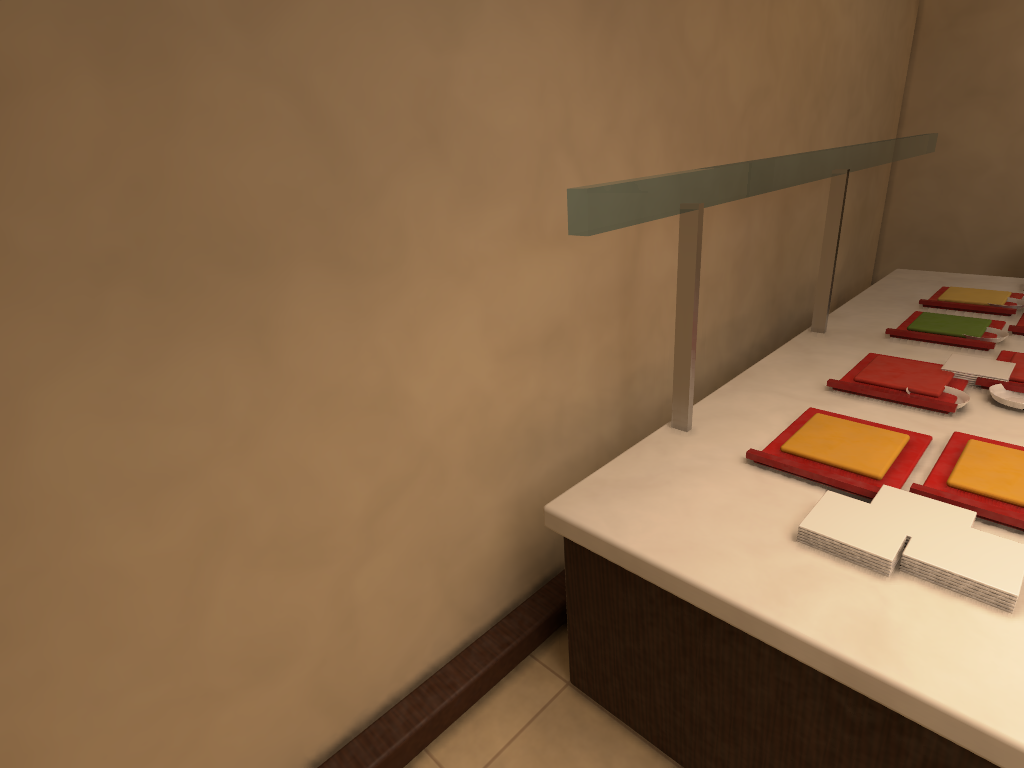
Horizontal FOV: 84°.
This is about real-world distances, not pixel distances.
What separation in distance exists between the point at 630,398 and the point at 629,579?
1267 mm

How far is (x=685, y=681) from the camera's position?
1.93 meters

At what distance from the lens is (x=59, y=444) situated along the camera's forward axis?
51.95 inches

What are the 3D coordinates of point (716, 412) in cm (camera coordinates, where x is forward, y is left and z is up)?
(270.7, -97.3, -13.6)

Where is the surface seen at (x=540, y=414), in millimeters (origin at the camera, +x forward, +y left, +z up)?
(2547, -128, -136)

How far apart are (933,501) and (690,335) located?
100.6 cm

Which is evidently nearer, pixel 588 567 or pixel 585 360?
pixel 588 567

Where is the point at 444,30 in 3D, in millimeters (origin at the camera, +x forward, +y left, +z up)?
(1780, 211, 1106)

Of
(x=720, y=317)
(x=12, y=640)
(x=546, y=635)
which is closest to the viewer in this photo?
(x=12, y=640)

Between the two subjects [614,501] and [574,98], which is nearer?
[614,501]

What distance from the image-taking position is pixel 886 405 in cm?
264.8

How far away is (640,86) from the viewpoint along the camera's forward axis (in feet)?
8.28

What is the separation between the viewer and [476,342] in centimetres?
217.4

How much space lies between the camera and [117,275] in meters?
1.32

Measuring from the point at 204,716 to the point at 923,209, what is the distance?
6.65 metres

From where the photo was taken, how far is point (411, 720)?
2195mm

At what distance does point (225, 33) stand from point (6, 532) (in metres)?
1.27

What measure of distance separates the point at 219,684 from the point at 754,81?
12.437 ft

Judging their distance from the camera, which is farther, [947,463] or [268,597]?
[947,463]

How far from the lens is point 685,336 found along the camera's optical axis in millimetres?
2397

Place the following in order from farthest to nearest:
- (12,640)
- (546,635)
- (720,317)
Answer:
(720,317) > (546,635) > (12,640)

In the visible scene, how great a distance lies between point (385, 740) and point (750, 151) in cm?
354.6

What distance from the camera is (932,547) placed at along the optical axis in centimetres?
166.2
